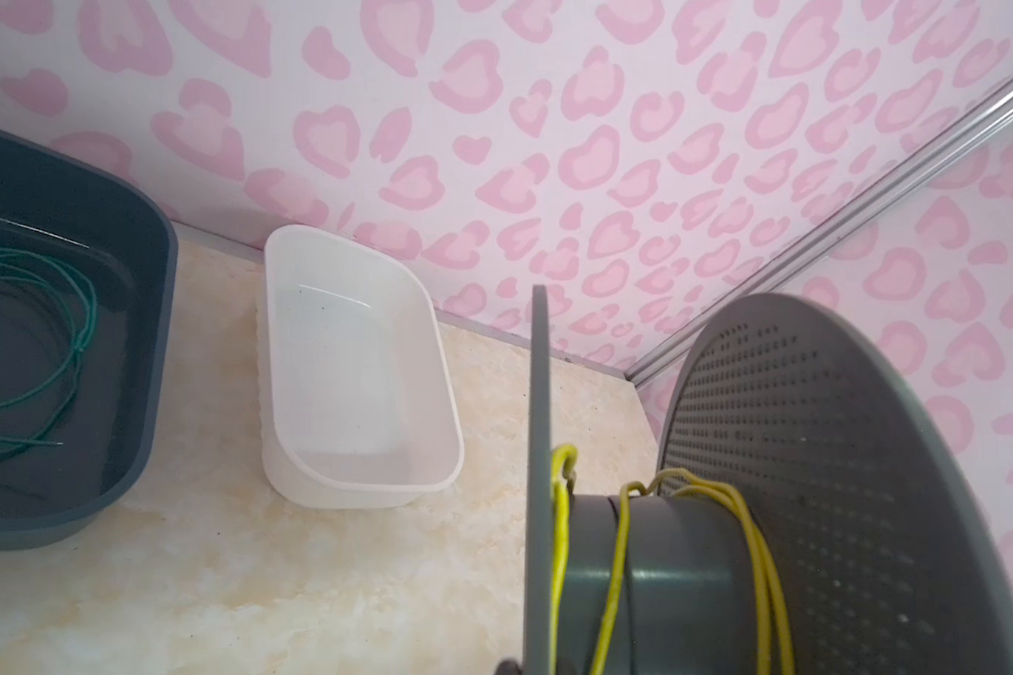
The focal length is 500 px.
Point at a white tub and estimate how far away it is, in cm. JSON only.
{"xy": [369, 492], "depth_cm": 37.1}
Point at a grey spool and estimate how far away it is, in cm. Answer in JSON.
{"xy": [838, 538], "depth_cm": 9.8}
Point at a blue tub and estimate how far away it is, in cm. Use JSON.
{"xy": [148, 331], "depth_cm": 33.8}
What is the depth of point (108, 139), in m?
0.394
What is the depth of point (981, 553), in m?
0.069
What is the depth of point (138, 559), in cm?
31.1
